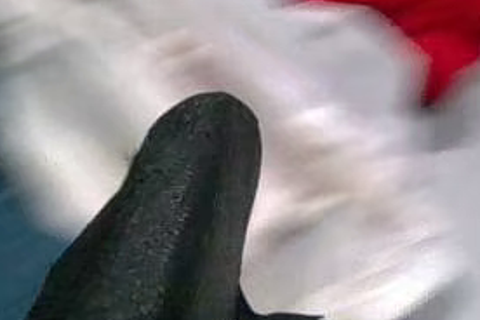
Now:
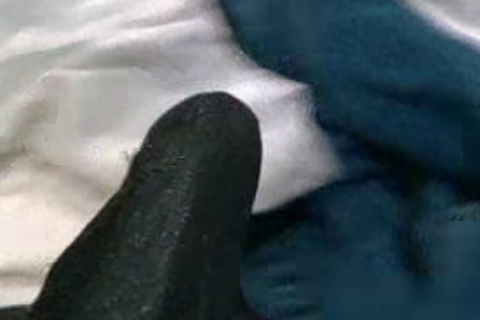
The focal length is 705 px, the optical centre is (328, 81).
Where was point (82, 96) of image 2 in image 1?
out of view
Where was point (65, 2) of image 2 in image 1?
out of view
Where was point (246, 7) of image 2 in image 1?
out of view
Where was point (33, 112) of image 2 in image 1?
out of view
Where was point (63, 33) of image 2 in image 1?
out of view
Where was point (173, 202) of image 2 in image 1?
on the gripper
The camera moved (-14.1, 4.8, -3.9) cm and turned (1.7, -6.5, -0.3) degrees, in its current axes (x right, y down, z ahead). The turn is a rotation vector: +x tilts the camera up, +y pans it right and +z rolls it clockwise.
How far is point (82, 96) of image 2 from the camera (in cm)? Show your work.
In image 1: out of view, so can't triangulate
Depth ≈ 19.3 cm
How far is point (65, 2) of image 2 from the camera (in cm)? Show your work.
In image 1: out of view, so can't triangulate
Depth ≈ 21.8 cm
